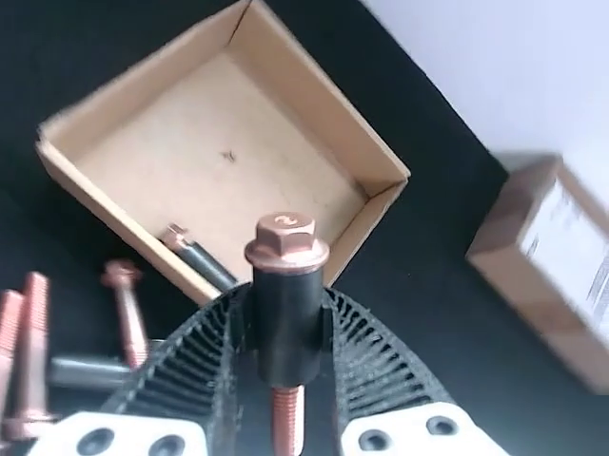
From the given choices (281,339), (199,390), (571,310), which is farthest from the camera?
(571,310)

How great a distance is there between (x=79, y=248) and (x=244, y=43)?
0.582ft

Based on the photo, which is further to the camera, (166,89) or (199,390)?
(166,89)

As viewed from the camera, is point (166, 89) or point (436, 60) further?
point (436, 60)

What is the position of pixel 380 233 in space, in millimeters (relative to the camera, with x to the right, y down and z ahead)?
(62, 10, 339)

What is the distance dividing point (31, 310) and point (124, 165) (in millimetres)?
95

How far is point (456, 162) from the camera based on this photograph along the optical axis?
1.316ft

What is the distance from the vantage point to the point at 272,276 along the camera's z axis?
10.7 centimetres

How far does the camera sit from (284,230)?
0.343ft

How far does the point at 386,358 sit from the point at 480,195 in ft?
1.140

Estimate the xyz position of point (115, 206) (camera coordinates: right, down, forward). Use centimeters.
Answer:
(-9.4, -0.7, 22.1)

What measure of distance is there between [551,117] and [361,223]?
0.215 meters

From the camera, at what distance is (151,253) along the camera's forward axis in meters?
0.235

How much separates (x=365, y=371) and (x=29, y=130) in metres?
0.240

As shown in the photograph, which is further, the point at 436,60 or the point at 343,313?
the point at 436,60

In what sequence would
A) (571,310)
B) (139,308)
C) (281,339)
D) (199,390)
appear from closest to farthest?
(199,390) < (281,339) < (139,308) < (571,310)

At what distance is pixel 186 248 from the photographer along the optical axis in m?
0.252

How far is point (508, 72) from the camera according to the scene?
383mm

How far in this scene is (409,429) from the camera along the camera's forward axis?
7.5 cm

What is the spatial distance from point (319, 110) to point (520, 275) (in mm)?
217

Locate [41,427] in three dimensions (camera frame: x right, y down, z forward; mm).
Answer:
(-123, 98, 205)

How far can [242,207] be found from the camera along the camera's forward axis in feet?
0.951

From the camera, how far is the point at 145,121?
27.7 centimetres
